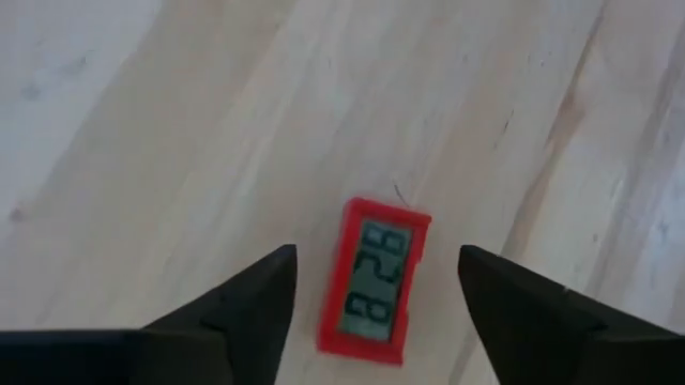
How far is the fingertip position from the red clock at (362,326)?
Answer: 4.6 centimetres
